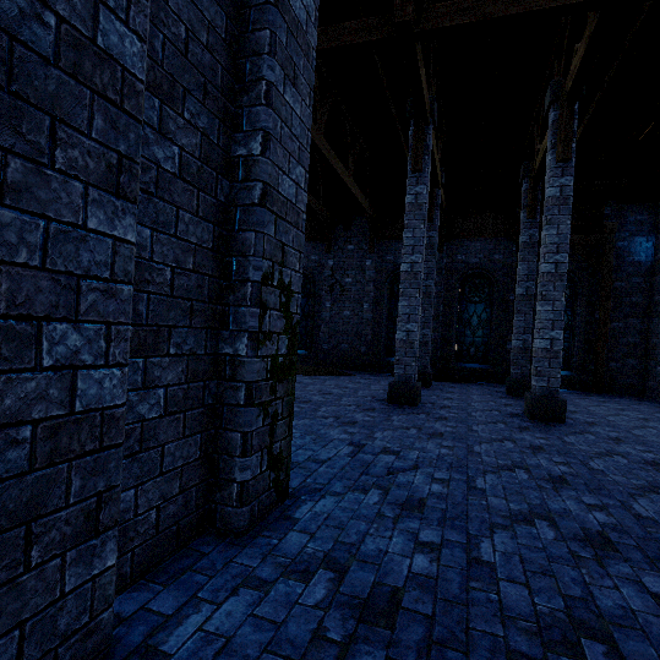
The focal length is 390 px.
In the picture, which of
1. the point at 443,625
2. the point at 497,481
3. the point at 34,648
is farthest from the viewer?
the point at 497,481

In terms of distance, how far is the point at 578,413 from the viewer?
9.51m

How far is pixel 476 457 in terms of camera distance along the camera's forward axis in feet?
17.4

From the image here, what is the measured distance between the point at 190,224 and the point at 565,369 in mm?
16357

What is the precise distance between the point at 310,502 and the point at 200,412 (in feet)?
4.79

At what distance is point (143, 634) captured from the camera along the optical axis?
6.36ft

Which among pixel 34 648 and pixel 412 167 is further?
pixel 412 167

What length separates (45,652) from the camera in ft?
5.02

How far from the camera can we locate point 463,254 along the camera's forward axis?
16259mm

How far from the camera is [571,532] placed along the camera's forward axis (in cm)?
327

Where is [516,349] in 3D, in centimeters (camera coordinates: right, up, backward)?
(581, -62, -1209)

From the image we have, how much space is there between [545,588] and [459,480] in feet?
6.17

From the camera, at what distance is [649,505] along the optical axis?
13.0 ft

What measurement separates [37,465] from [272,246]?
2.09 m

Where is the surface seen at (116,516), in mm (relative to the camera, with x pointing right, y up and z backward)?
(-986, -864, -1818)

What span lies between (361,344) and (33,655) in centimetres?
1624

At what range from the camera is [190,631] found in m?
1.98

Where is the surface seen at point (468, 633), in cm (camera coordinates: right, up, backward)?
(74, -162, -205)

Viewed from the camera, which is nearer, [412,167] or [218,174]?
[218,174]

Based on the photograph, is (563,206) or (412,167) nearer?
(563,206)

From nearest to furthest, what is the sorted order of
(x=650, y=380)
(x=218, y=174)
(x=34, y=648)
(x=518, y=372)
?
(x=34, y=648) → (x=218, y=174) → (x=518, y=372) → (x=650, y=380)

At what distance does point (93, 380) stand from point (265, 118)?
7.36ft

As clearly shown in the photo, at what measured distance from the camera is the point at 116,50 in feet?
5.60
